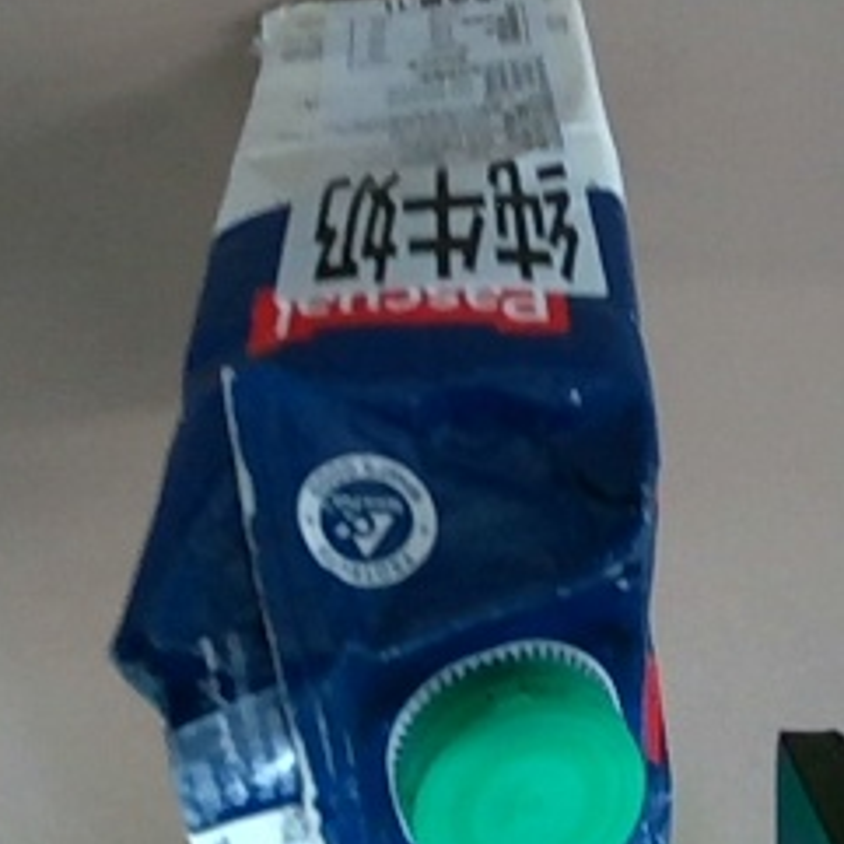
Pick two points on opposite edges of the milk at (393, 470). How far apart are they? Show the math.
Real size ≈ 6.5 cm
Endpoints: (157, 494), (656, 444)
Size in the image = √((656 − 157)² + (494 − 444)²) = 501 px
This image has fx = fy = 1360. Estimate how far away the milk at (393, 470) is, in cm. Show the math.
Distance = focal length × real size / size in the image = 1360 × 6.5 / 501 = 17.6 cm
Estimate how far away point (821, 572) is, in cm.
42.9
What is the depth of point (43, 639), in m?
0.428
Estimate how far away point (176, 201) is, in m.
0.353
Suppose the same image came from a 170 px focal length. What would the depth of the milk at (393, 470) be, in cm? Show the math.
Distance = focal length × real size / size in the image = 170 × 6.5 / 501 = 2.2 cm
